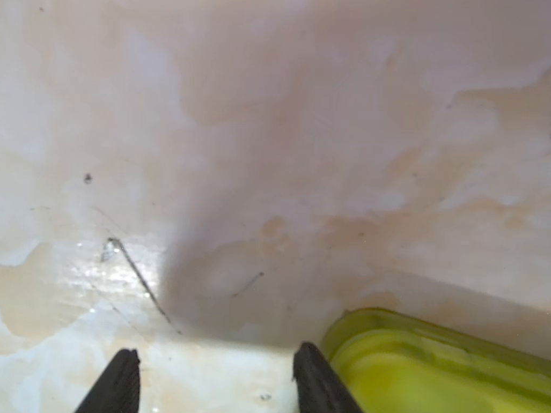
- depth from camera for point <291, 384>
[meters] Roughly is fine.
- 0.12 meters from the camera.
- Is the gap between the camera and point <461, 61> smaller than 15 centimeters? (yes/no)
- Yes
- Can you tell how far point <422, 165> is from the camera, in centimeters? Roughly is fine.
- Looks like 10 centimeters.
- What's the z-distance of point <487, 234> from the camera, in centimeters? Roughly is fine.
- Maybe 11 centimeters.
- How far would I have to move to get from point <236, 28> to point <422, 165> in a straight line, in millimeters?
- My estimate is 61 millimeters.
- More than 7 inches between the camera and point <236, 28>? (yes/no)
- No
